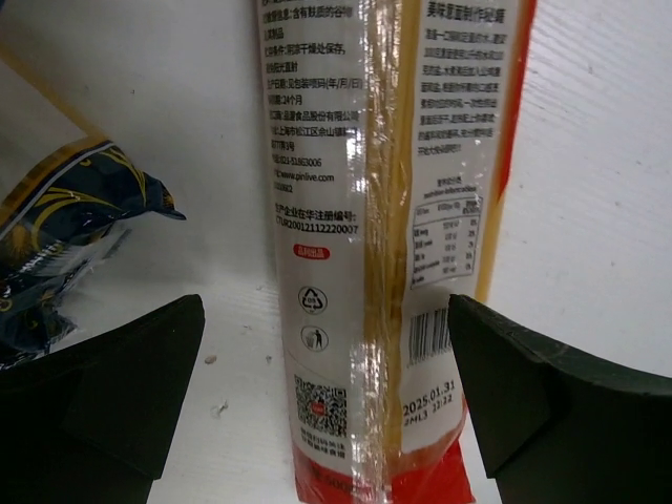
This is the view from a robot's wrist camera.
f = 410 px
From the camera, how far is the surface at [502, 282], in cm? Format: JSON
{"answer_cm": 18.1}
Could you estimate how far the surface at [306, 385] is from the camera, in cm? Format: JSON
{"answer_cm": 15.5}
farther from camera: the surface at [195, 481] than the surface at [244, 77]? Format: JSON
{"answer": true}
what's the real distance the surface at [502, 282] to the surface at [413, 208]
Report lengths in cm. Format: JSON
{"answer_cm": 7.8}
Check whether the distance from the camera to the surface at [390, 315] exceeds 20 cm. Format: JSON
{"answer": false}
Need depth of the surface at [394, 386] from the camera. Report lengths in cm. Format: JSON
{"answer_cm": 14.8}
